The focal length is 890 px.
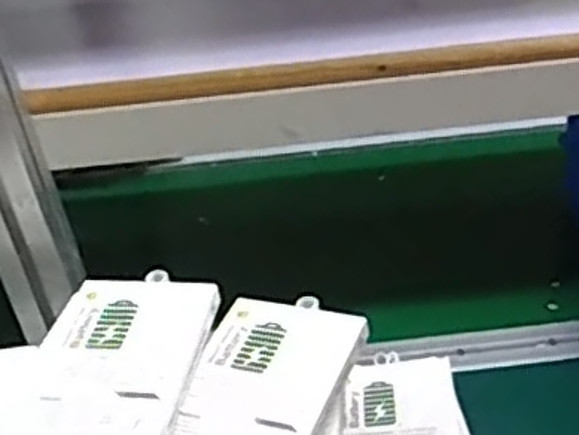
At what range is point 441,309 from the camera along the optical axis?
689 mm

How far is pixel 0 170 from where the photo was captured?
53.5 cm

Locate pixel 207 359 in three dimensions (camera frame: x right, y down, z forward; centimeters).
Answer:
(-4.2, 7.5, 46.9)

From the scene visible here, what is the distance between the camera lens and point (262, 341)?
0.47 metres

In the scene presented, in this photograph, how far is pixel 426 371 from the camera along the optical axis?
0.57 metres

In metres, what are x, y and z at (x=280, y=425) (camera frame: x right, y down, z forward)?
(-0.004, 0.099, 0.423)

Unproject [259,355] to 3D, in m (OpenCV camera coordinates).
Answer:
(-0.015, 0.072, 0.466)

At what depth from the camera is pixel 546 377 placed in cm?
60.0

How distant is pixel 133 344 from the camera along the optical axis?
463 millimetres

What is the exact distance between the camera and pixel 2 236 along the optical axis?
0.56 m

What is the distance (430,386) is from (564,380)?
10.3 centimetres

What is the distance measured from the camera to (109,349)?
1.515 ft

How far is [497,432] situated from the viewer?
54.8 centimetres
